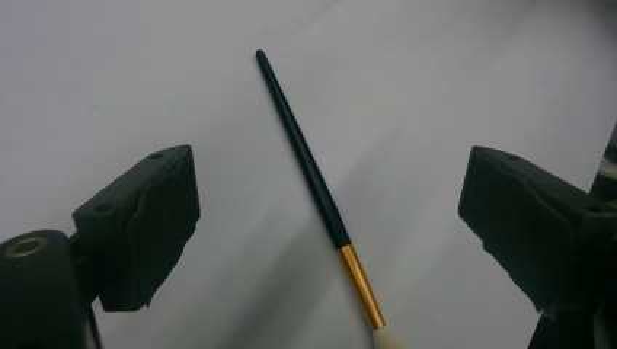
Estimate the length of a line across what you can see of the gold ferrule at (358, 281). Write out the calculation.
True span ≈ 3.6 cm
Edge pixels: (344, 246), (378, 328)
Apparent span = sqrt((378 - 344)^2 + (328 - 246)^2) = 89 px
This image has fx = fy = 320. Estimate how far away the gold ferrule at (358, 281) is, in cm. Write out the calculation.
Depth = focal length * true span / apparent span = 320 * 3.6 / 89 = 12.9 cm
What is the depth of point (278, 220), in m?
0.142
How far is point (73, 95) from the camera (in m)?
0.144
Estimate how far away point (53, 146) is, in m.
0.134
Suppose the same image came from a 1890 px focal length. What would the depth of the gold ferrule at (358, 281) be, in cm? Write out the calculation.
Depth = focal length * true span / apparent span = 1890 * 3.6 / 89 = 76.4 cm
